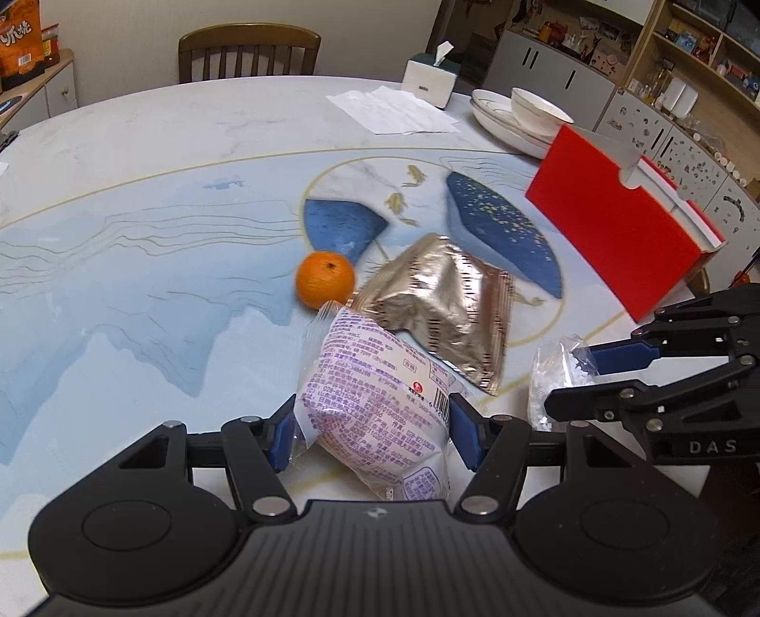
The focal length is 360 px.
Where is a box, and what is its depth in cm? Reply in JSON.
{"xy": [428, 82], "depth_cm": 50.8}
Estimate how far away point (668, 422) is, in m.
0.097
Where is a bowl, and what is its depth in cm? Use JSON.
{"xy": [534, 112], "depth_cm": 44.3}
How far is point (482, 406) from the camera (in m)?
0.204
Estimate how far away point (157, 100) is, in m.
0.378
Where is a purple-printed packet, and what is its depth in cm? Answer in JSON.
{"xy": [373, 399], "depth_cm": 12.1}
